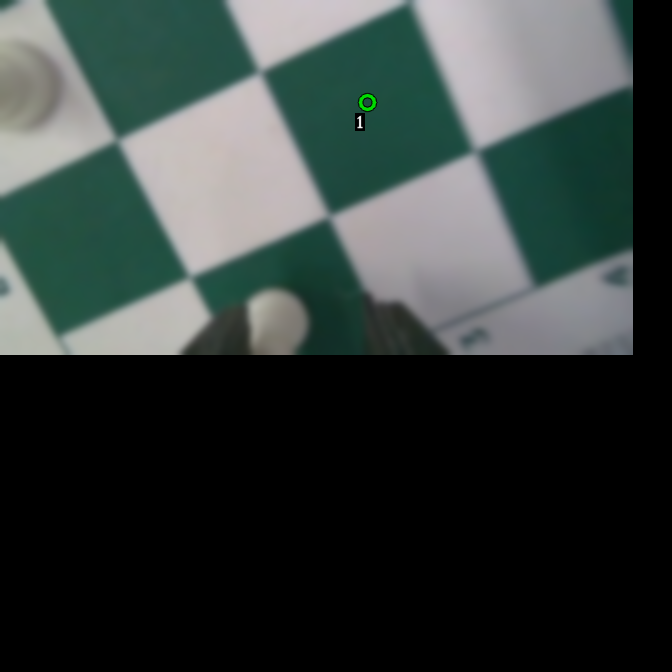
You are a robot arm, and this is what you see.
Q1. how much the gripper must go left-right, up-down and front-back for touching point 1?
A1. The fingertips will meet point 1 after a gripper-frame move of 0.4 inches right, 1.5 inches up and 1.3 inches forward.

